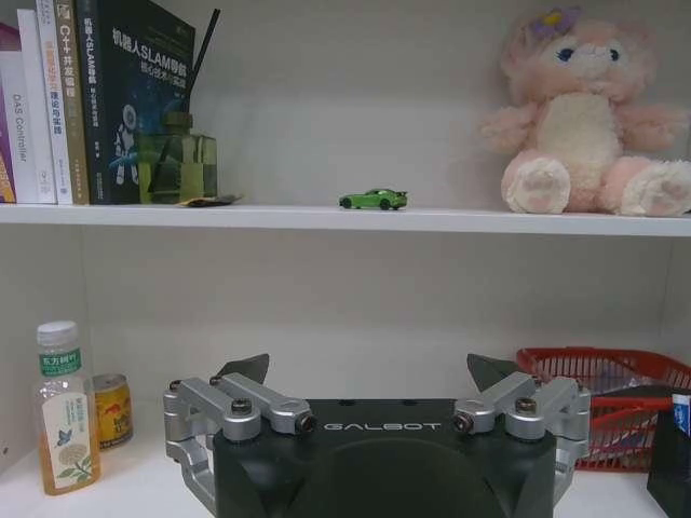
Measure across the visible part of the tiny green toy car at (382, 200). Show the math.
Actual span ≈ 8.3 cm
Edges: (338, 200), (407, 200)
Apparent span = 407 − 338 = 69 px
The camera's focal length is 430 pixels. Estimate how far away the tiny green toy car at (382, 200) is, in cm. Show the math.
Distance from the camera = focal length × actual span / apparent span = 430 × 8.3 / 69 = 51.7 cm
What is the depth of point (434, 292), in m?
0.70
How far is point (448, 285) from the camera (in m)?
0.70
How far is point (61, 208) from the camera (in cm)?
44.7
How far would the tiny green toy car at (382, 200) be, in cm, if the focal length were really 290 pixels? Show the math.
Distance from the camera = focal length × actual span / apparent span = 290 × 8.3 / 69 = 34.9 cm
